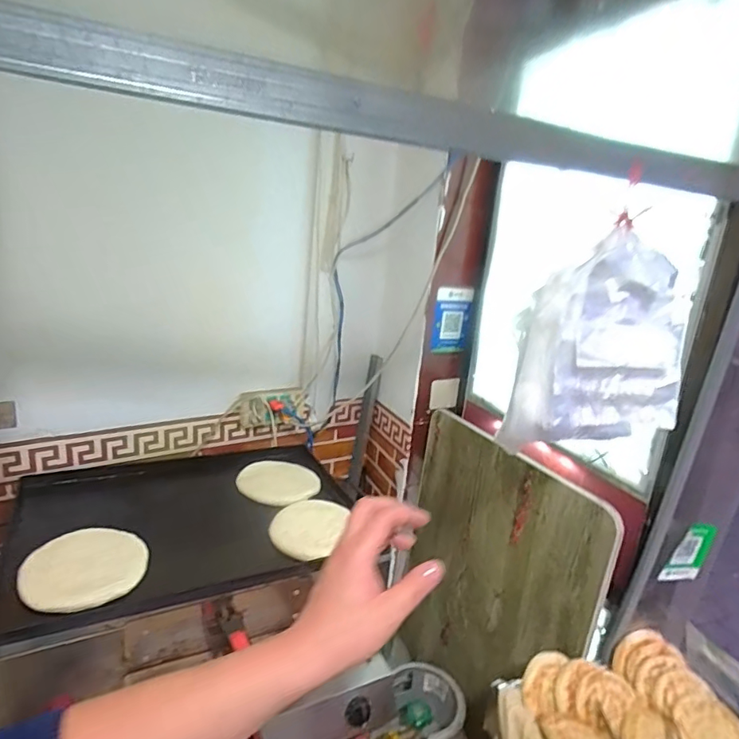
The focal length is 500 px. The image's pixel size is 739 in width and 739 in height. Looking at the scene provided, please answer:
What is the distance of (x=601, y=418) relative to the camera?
0.723 meters

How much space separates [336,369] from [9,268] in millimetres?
871

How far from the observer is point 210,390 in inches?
52.89

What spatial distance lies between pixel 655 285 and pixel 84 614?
949 mm

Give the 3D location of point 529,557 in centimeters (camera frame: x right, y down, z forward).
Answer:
(34.5, 40.3, 107.8)

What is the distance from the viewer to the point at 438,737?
1.020m

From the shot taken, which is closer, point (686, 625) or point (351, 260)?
point (686, 625)

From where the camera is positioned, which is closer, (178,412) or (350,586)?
(350,586)

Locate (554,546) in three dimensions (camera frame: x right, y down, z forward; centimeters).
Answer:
(37.8, 36.1, 102.2)

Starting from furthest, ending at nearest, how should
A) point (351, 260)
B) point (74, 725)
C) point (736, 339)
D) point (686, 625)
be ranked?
point (351, 260), point (686, 625), point (736, 339), point (74, 725)

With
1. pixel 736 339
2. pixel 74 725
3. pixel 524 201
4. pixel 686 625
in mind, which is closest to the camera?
pixel 74 725

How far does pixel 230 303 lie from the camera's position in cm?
125.1

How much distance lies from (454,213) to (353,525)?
107.8cm

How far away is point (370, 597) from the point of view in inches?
16.88

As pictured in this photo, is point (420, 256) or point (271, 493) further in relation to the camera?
point (420, 256)

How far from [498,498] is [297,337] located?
0.711m

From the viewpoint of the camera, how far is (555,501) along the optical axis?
101.9cm

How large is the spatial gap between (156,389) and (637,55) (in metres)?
1.342

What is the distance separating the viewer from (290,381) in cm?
148.5

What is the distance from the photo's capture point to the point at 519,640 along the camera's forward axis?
1105 mm

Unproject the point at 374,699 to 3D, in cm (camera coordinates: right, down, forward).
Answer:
(1.0, 64.4, 97.7)

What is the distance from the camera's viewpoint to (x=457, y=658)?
1.307 meters

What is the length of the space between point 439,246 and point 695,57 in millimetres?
658
